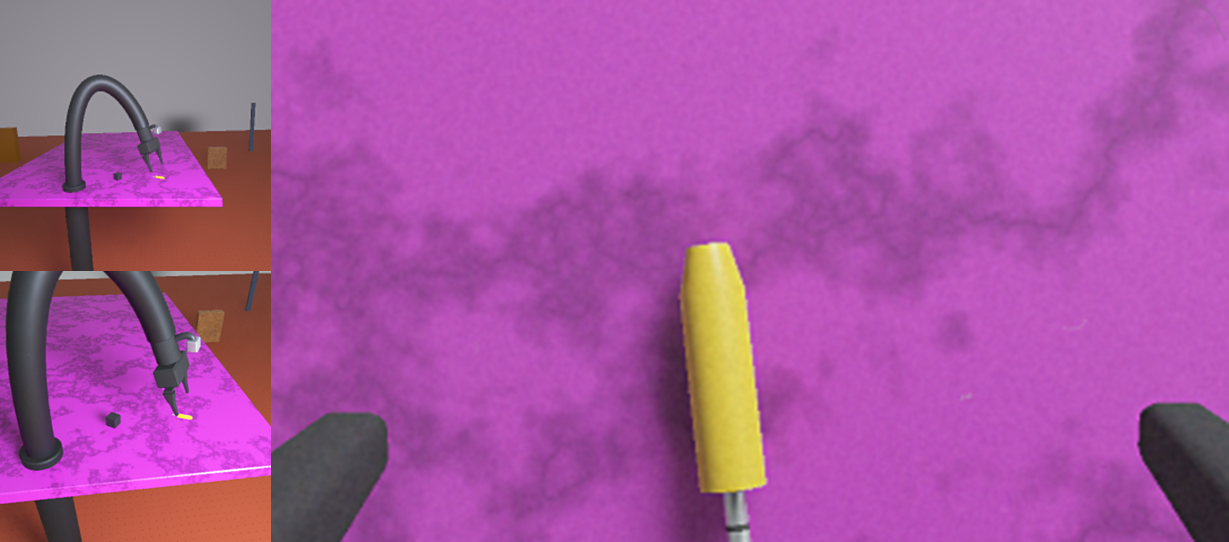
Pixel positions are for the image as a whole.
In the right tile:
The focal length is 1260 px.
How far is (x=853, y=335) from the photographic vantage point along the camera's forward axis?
0.637 feet

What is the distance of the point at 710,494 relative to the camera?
19.5cm

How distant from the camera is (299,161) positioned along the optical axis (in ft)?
0.666

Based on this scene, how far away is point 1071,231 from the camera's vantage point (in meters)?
0.192

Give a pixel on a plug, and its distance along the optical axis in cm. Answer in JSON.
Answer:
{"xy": [723, 392], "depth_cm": 18.6}

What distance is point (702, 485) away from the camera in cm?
18.8
